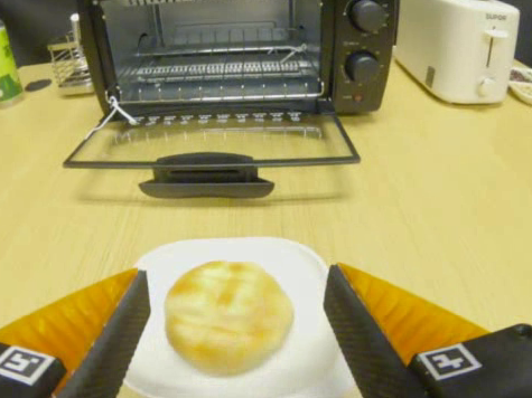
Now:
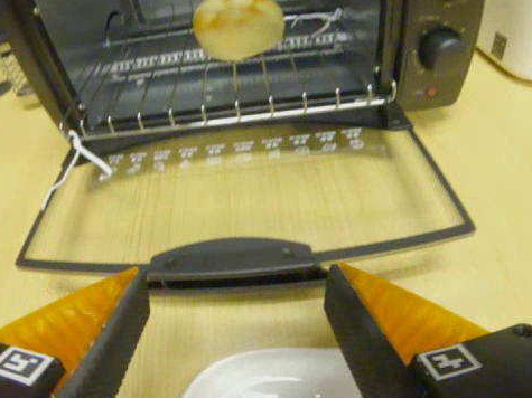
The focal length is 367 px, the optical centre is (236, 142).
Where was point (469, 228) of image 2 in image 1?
[358, 161]
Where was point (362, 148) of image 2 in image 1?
[302, 127]
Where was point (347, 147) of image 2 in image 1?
[292, 125]
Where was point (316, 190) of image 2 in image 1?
[268, 152]
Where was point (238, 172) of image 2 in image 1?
[217, 140]
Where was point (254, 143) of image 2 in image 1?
[231, 119]
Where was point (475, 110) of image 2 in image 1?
[400, 120]
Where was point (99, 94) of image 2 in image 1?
[127, 88]
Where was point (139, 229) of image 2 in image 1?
hidden
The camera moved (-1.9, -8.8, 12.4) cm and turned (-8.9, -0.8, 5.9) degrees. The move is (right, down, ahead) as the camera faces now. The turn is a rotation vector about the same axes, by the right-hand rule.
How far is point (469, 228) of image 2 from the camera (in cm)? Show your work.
Match in image 1: (358, 161)
Lens distortion: too large to triangulate
Depth ≈ 15.8 cm
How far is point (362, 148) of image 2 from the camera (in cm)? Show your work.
Match in image 1: (302, 127)
Lens distortion: too large to triangulate
Depth ≈ 27.6 cm
